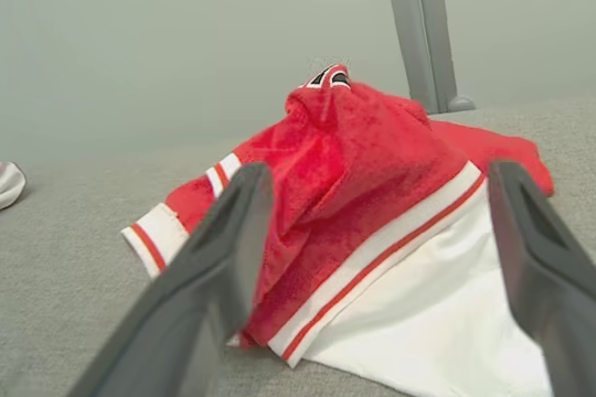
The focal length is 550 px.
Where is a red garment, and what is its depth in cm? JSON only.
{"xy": [376, 175], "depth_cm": 25.7}
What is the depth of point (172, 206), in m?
0.26
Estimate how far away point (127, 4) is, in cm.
83.4
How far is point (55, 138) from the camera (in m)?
0.98
